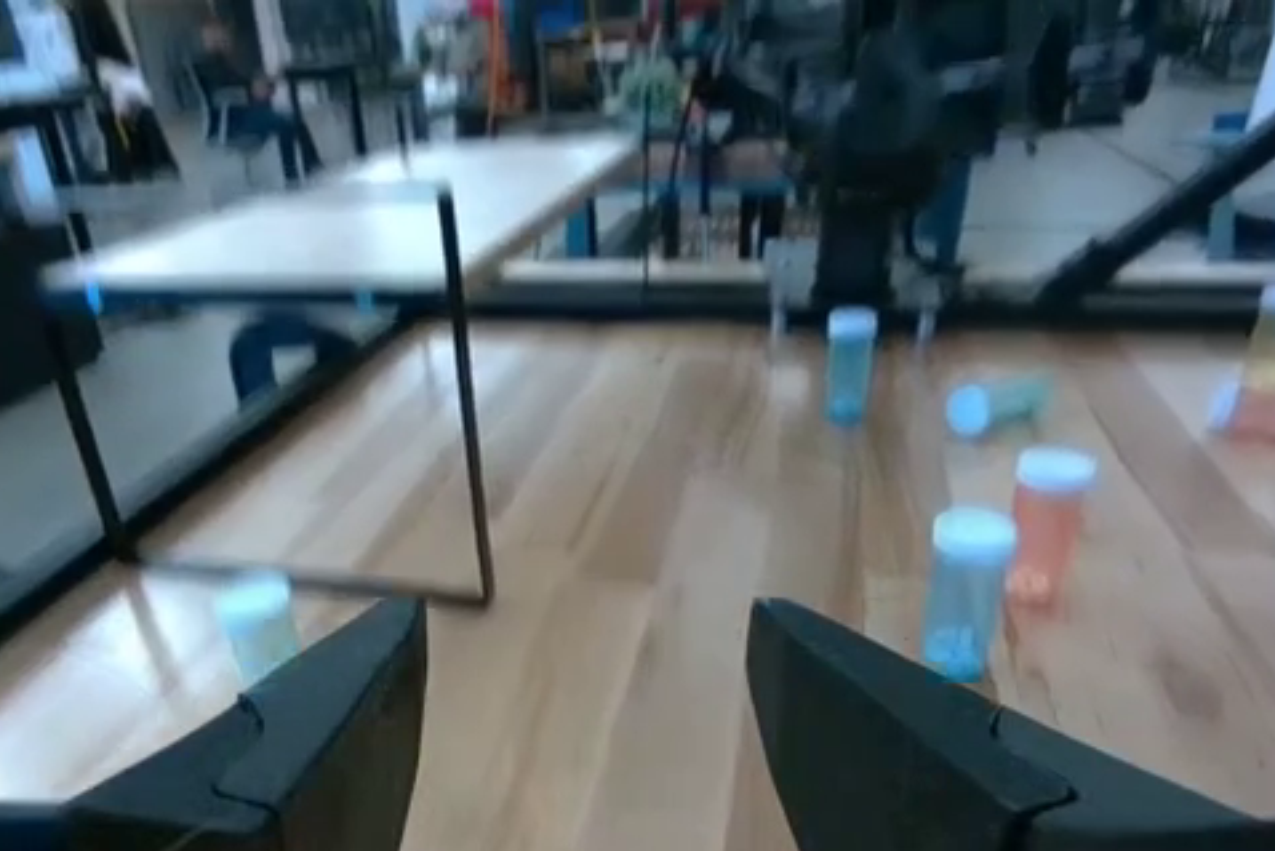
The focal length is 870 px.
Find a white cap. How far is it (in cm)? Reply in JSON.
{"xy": [974, 534], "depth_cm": 29.1}
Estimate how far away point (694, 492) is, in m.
0.454
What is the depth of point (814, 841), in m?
0.089
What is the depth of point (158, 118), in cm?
416.3
